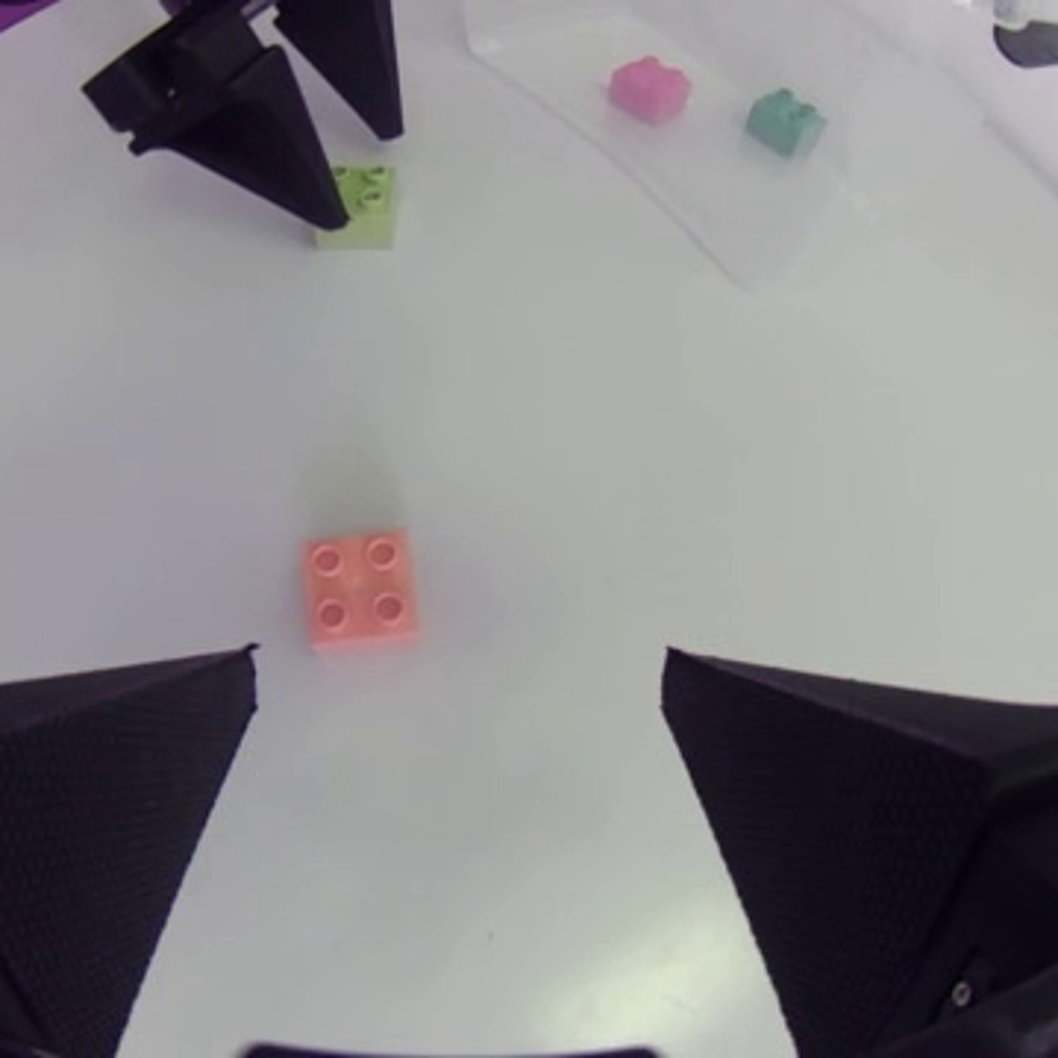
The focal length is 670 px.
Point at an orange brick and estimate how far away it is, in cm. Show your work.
Pixel: (360, 589)
Edges: (303, 595), (413, 582)
Span in pixels = √((413 − 303)² + (595 − 582)²) = 111 px
Actual span ≈ 3.2 cm
Distance = focal length × actual span / span in pixels = 670 × 3.2 / 111 = 19.3 cm
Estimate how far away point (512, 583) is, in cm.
20.9
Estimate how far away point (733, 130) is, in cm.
30.7
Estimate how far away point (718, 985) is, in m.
0.159
